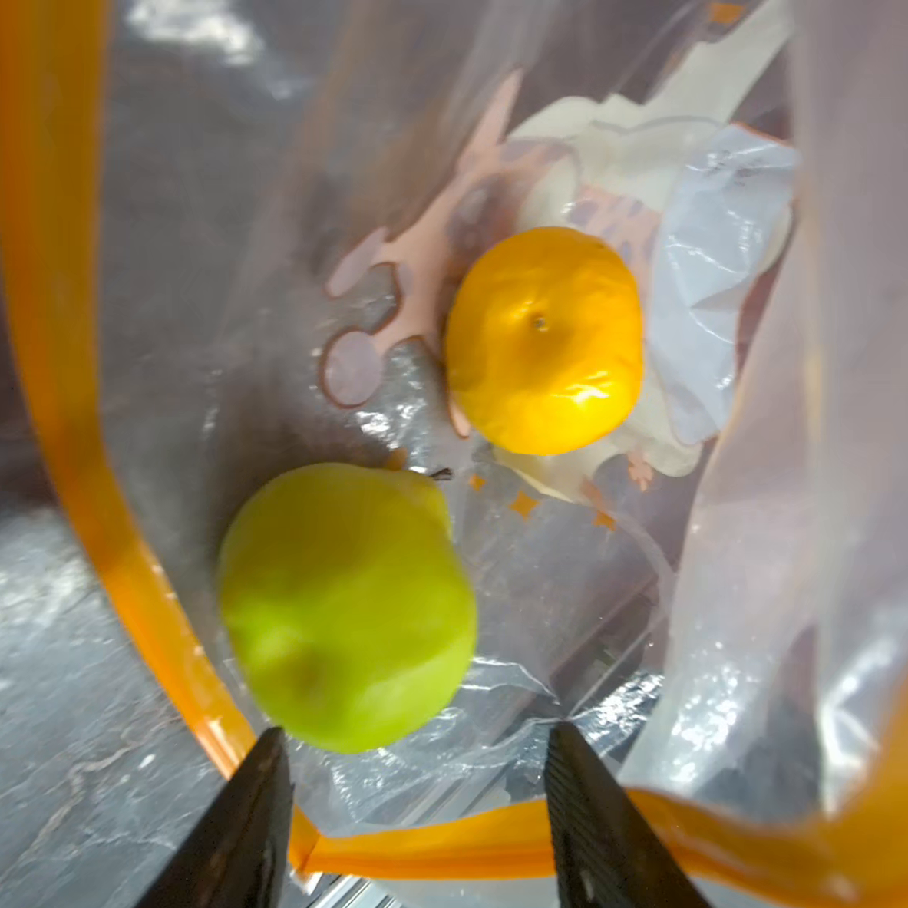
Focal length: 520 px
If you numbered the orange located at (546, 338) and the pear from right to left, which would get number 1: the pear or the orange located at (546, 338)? the orange
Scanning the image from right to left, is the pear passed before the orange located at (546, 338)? no
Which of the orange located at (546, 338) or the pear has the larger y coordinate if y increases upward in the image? the orange
